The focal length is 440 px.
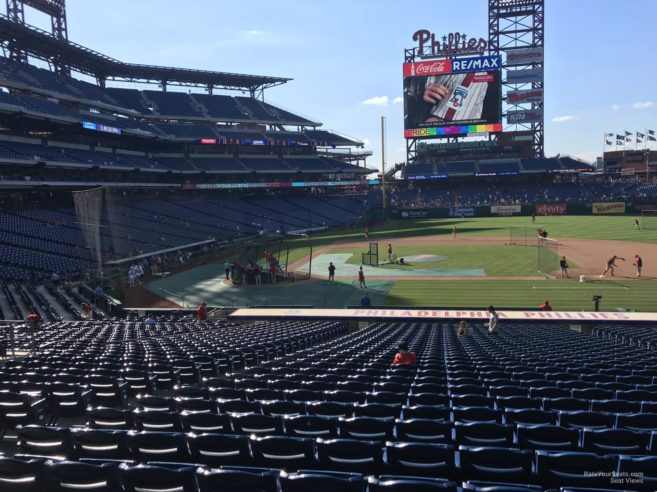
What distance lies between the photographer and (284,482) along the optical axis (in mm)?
3757

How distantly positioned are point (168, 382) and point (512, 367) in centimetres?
712

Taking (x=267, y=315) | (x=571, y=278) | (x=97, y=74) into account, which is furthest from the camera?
(x=97, y=74)

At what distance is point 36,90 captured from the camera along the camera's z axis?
49.2 m

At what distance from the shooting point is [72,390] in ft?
23.9

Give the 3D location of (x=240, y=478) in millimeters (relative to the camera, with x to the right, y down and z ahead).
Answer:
(-742, 1971, 3729)

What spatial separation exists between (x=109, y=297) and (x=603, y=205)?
71.5 metres

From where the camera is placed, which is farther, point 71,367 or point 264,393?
point 71,367

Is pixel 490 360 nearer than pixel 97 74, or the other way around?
pixel 490 360

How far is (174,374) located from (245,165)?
71143mm

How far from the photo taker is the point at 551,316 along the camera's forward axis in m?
18.8

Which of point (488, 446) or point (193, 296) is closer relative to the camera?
point (488, 446)

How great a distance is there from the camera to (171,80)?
79193 mm

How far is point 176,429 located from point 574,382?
6.59 metres

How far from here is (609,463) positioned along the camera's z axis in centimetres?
409

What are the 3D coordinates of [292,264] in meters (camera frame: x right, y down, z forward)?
(-3.41, 1.70, 41.25)

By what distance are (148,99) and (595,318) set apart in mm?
77049

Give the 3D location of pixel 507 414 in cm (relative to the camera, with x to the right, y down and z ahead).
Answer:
(236, 222, 580)

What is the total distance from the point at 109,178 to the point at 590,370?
61.5 metres

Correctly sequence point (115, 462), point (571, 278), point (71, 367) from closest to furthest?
point (115, 462) → point (71, 367) → point (571, 278)

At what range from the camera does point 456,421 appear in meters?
5.81

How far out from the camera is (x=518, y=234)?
50.7 m

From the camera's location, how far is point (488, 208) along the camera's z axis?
243 ft
